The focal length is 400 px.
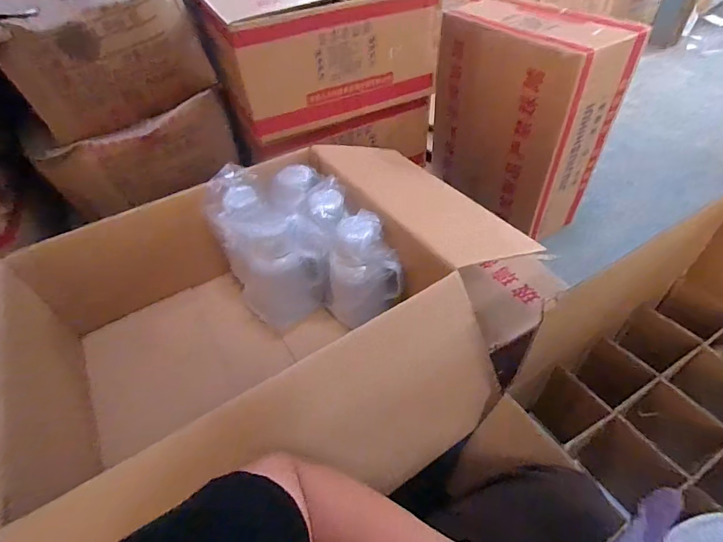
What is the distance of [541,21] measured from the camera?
1049 millimetres

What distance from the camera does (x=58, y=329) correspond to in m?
0.825

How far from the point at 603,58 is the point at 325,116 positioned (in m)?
0.683

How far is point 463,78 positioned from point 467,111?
9.9cm

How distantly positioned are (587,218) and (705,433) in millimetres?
998

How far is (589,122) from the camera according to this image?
1.064 metres

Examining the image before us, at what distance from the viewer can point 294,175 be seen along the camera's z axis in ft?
2.934

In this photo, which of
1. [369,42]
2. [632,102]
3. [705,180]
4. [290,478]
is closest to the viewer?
[290,478]

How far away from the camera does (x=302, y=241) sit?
79.5 centimetres

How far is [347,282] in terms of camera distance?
2.527 ft

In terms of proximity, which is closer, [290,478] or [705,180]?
[290,478]

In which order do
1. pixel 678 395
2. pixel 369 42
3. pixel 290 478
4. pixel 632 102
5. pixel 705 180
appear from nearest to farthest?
1. pixel 290 478
2. pixel 678 395
3. pixel 369 42
4. pixel 705 180
5. pixel 632 102

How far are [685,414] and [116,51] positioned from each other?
1264mm

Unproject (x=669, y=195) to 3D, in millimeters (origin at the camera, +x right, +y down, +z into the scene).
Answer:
(1106, -270, 1422)

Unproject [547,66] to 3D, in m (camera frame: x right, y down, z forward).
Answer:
(0.461, -0.506, 0.978)

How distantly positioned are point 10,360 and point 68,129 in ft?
1.832

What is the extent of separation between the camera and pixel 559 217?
132.6 centimetres

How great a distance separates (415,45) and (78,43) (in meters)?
0.743

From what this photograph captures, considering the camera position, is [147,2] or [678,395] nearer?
[678,395]

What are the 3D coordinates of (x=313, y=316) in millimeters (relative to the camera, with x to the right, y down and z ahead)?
(-114, 109, 944)

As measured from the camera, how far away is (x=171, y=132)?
1.016 metres

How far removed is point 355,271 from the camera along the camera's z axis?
76.7 centimetres

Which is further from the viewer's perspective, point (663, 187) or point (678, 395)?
point (663, 187)
